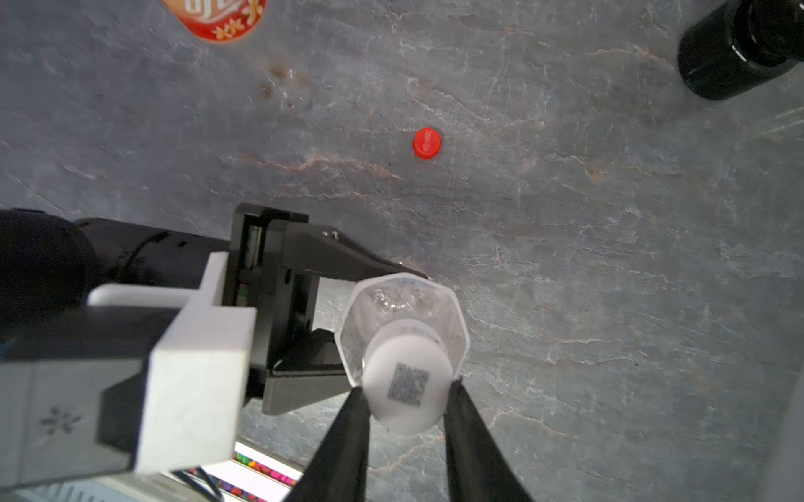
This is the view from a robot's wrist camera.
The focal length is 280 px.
So how far away from us is the shorter bottle located at (400, 331) in this picture?
Answer:
9.2 centimetres
Sideways move to line up with the shorter bottle located at (400, 331), please.
Answer:
Left: 0.2 centimetres
How far away along the pointing direction is the red cap located at (425, 140) from the gripper fingertips?
Answer:
24.9 centimetres
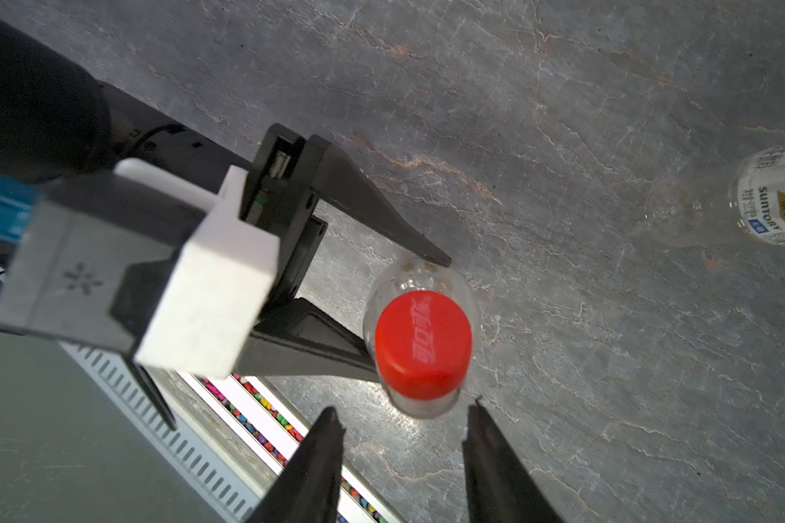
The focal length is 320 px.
So how far away from us is the bottle located at (783, 197) in this picture?
Answer:
19.2 centimetres
Sideways move to line up with the bottle located at (783, 197), please.
Answer:
Right: 22.7 centimetres
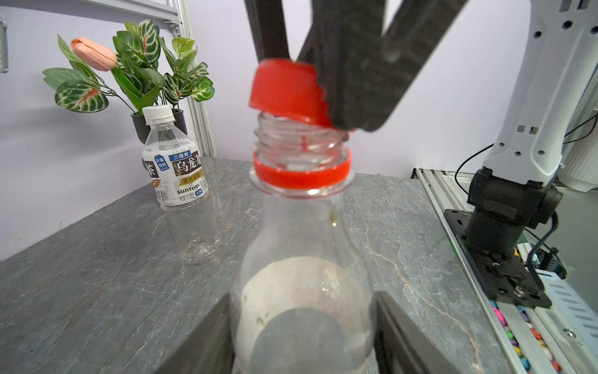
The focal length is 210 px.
So how far away from us is the tall bottle located at (171, 152) in this picture?
Answer:
25.1 centimetres
Sideways move to line up with the white cap located at (158, 114), please.
Answer:
Left: 16.5 centimetres
